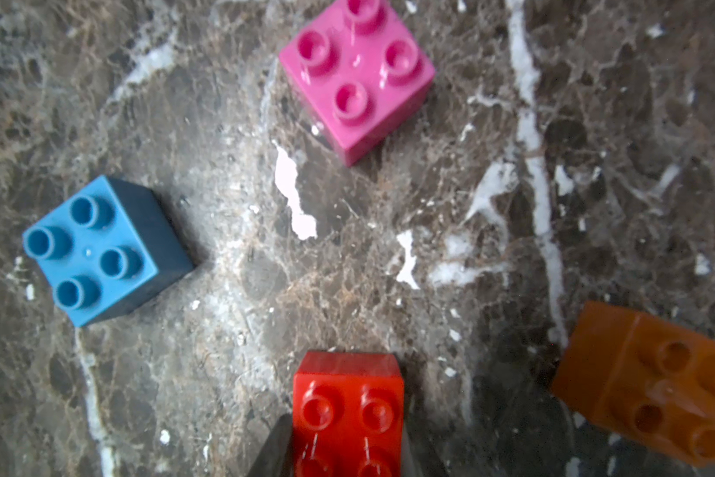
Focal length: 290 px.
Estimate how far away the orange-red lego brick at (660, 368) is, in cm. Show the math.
True size ≈ 3.1 cm
Edge pixels: (633, 439), (678, 326)
Apparent size = sqrt((678 - 633)^2 + (439 - 326)^2) = 122 px
Distance = focal length * true size / apparent size = 290 * 3.1 / 122 = 7.4 cm
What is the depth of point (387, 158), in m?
0.10
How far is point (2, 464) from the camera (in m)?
0.11
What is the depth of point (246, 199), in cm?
10.3
